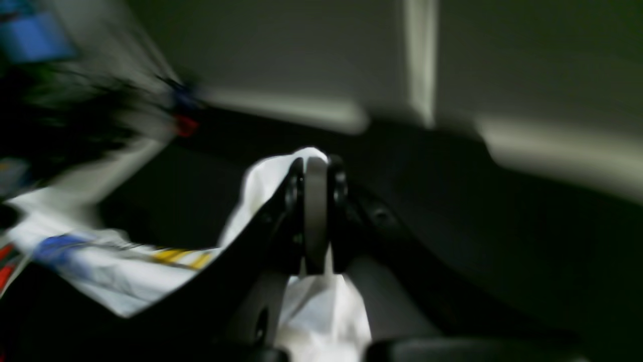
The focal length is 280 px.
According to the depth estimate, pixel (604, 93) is 377 mm from the camera.
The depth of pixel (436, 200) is 390 mm.
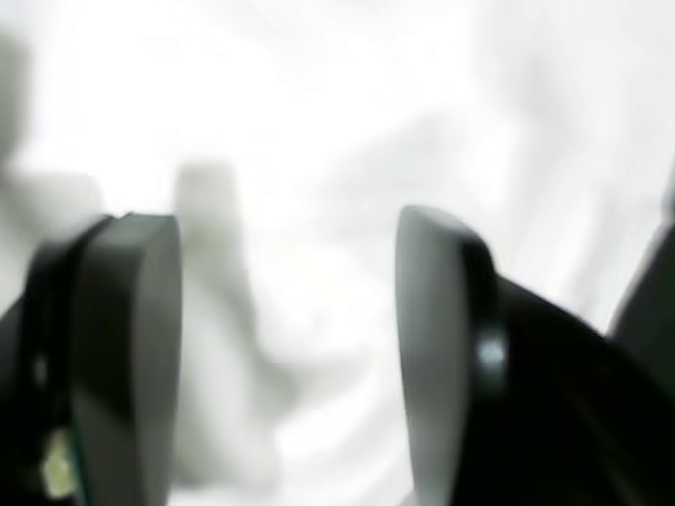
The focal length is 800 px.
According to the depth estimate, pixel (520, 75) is 257 mm from the camera.
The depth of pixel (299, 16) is 207 mm.
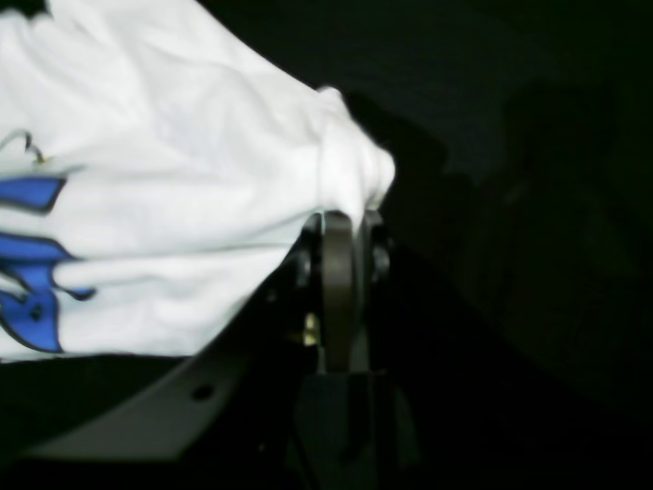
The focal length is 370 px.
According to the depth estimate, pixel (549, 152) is 170 mm from the camera.
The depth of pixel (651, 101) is 159 mm.
